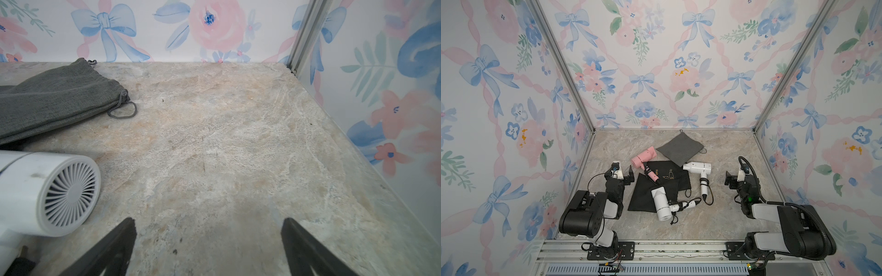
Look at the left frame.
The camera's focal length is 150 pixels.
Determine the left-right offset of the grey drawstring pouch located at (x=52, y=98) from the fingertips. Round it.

Left by 27 cm.

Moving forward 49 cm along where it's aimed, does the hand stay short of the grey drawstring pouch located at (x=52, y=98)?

No.

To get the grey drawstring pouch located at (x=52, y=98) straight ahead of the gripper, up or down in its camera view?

Up.

